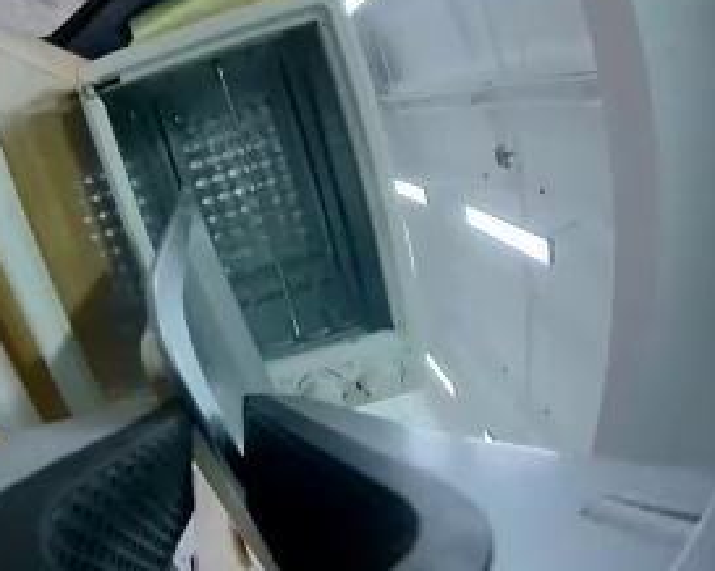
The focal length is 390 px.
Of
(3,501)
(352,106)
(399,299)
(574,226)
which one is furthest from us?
(574,226)

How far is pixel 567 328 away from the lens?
397.7 centimetres

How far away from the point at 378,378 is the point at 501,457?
37.1 cm

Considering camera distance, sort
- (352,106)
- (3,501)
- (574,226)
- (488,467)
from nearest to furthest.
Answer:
(3,501)
(488,467)
(352,106)
(574,226)

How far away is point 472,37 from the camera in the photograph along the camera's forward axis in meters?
3.571

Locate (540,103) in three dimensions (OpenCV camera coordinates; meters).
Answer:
(1.663, -1.476, 3.294)

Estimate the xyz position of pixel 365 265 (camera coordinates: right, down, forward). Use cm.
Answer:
(0.9, -2.2, 46.4)

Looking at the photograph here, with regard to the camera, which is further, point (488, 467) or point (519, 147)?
point (519, 147)

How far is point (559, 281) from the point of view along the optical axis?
3936 mm

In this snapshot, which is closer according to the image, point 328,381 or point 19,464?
point 19,464

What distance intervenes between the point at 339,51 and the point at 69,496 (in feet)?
1.216

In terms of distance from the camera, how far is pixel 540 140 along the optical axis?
3.527 meters

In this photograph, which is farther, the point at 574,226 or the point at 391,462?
the point at 574,226

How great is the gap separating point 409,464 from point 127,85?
0.373 m

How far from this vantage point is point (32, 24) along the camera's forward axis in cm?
136.1

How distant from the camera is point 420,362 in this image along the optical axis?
0.461m

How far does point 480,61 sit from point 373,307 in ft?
13.380

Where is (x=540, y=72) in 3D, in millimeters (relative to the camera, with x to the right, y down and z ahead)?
(1635, -1678, 3110)

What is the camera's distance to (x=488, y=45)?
3.450 m

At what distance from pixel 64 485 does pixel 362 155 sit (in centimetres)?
35.6

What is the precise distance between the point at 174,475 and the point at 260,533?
0.031m

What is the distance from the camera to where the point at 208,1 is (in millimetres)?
606

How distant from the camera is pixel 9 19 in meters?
1.146
